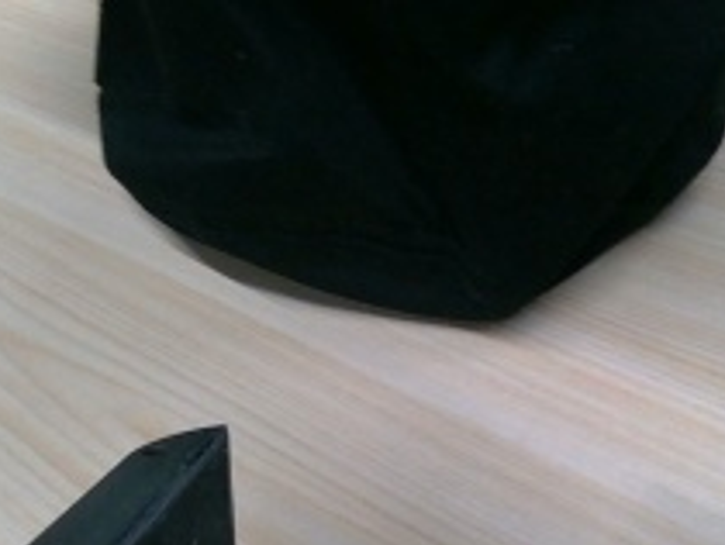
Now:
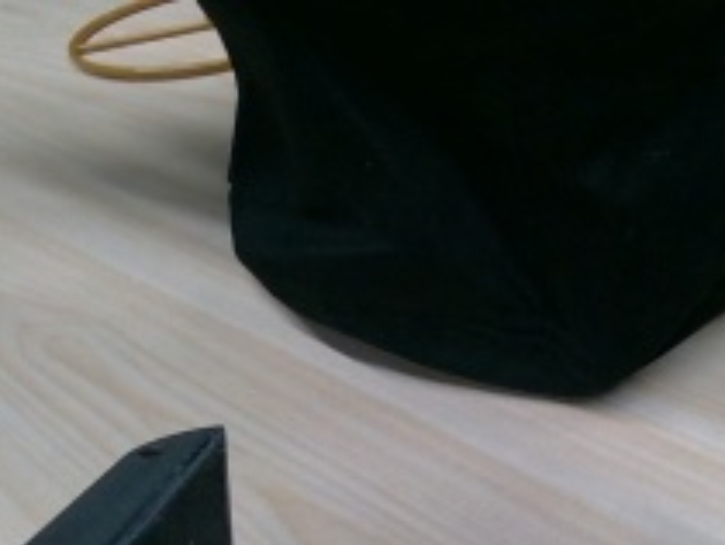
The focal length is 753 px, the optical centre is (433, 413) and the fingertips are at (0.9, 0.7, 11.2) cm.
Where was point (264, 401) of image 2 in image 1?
[140, 329]
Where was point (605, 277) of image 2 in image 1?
[505, 191]
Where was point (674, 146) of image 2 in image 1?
[577, 46]
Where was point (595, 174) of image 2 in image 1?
[492, 69]
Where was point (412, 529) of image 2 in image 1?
[299, 463]
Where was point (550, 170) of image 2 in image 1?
[442, 68]
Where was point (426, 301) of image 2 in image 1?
[312, 216]
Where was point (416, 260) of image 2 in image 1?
[297, 169]
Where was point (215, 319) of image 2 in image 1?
[85, 238]
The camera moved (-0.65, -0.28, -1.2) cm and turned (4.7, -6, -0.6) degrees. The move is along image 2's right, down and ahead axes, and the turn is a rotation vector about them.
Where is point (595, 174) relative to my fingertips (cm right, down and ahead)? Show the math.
Match in image 1: (492, 69)
Lens distortion: small
With the camera's turn undone = (492, 69) rotated by (-4.7, 6, 0.6) degrees = (572, 138)
Disparity in y = 138 - 174 = -36 px
Pixels from centre = 138 - 413 = -275 px
Depth = (focal length * move down - pixels from centre * move ahead) / disparity = (753 * (-0.28) - (-275) * (-1.2)) / (-36) = (-210.84 - 330) / (-36) = -540.84 / (-36) = 15.0 cm
Right of the camera = (x - centre x) * depth / focal length = (595 - 433) * 15.0 / 753 = 3.2 cm
Down from the camera = (y - centre y) * depth / focal length = (174 - 413) * 15.0 / 753 = -4.8 cm
Offset = (right, down, depth) - fingertips = (3.2, -4.8, 15.0) - (0.9, 0.7, 11.2) = (2.3, -5.5, 3.8) cm
Would the fingertips close on that exact spot? no
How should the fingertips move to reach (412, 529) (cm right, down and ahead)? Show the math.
Match in image 1: (299, 463)
Lens distortion: small
With the camera's turn undone = (299, 463) rotated by (-4.7, 6, 0.6) degrees = (378, 524)
Disparity in x = 378 - 412 = -34 px
Pixels from centre = 378 - 433 = -55 px
Depth = (focal length * move right - pixels from centre * move ahead) / disparity = (753 * (-0.65) - (-55) * (-1.2)) / (-34) = (-489.45 - 66) / (-34) = -555.45 / (-34) = 16.3 cm
Right of the camera = (x - centre x) * depth / focal length = (412 - 433) * 16.3 / 753 = -0.5 cm
Down from the camera = (y - centre y) * depth / focal length = (529 - 413) * 16.3 / 753 = 2.5 cm
Offset = (right, down, depth) - fingertips = (-0.5, 2.5, 16.3) - (0.9, 0.7, 11.2) = (-1.4, 1.8, 5.1) cm
Would the fingertips close on that exact spot? no
